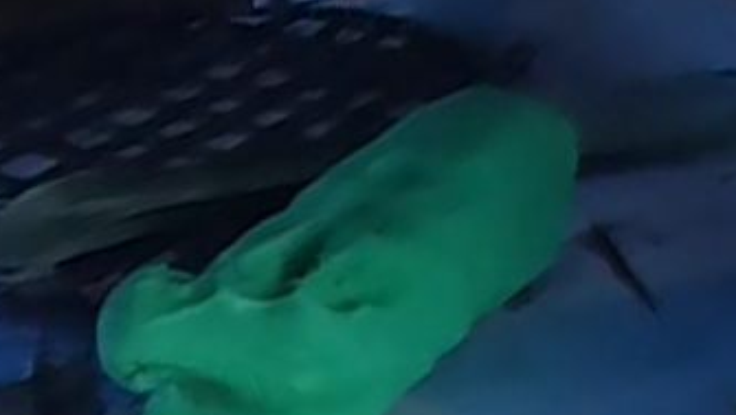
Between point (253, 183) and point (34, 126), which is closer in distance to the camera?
point (253, 183)

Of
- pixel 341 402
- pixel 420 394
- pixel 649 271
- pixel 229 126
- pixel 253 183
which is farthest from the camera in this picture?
pixel 229 126

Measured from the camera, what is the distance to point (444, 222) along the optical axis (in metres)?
0.513

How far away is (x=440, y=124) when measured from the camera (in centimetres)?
54.7

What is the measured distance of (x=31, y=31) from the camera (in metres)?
0.853

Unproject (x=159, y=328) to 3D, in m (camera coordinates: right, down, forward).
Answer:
(-0.066, 0.038, 0.437)

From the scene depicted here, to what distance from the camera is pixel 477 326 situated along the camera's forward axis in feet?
1.786

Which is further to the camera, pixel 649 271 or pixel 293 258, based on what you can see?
pixel 649 271

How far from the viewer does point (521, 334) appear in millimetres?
546

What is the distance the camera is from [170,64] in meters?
0.873

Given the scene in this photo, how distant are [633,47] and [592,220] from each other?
0.783ft

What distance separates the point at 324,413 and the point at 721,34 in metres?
0.461

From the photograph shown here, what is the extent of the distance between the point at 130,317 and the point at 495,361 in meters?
0.158

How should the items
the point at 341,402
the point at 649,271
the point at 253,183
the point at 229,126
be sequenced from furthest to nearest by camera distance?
the point at 229,126, the point at 253,183, the point at 649,271, the point at 341,402

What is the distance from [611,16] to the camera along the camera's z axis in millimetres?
881

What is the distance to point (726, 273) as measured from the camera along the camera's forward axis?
1.887 feet

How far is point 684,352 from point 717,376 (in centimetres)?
1.9

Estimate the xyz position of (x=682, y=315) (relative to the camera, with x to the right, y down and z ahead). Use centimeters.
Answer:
(12.8, 4.4, 55.0)

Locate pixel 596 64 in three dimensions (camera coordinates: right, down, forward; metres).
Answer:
(0.137, -0.086, 0.813)

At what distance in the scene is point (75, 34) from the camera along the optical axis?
875mm

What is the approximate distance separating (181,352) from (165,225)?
0.217 meters

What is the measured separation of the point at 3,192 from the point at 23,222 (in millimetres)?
72
